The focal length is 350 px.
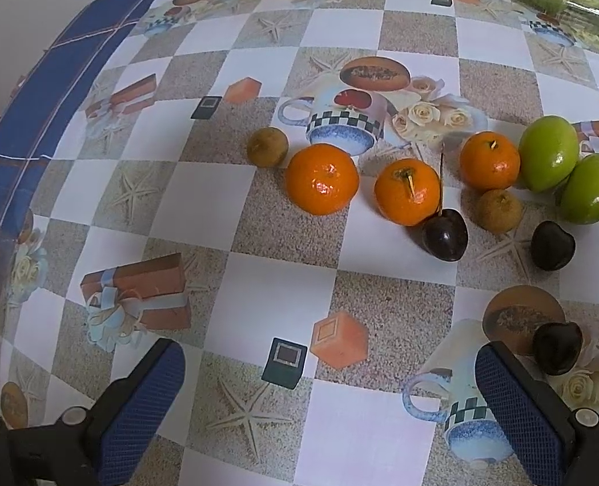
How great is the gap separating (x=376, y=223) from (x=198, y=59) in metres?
0.237

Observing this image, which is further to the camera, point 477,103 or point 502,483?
point 477,103

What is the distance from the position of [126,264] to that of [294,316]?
12.9cm

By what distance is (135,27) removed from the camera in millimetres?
362

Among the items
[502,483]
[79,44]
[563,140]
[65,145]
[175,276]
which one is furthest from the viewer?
[79,44]

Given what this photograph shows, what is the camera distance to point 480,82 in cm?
22.2

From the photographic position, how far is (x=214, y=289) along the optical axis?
0.207 metres

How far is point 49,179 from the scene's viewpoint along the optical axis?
28.9 cm

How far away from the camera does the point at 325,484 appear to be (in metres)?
0.154

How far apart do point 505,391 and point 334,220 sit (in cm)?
14.3

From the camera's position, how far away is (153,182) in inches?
9.84

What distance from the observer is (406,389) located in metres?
0.163

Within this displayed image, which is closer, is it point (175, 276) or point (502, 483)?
point (502, 483)

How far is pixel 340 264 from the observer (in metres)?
0.197

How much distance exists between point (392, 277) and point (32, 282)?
0.299 m

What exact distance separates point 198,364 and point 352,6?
0.329 m

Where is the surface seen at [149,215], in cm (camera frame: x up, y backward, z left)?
(1.9, -23.9, 11.0)

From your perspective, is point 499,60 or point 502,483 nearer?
point 502,483

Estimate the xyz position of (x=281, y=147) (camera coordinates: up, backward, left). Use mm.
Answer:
(60, -216, 12)

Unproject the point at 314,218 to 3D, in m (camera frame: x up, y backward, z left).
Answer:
(0.015, -0.211, -0.009)

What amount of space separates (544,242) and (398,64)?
0.572ft

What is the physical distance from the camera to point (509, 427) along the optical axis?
76mm

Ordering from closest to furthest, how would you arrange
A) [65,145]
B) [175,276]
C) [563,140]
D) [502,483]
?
1. [502,483]
2. [563,140]
3. [175,276]
4. [65,145]
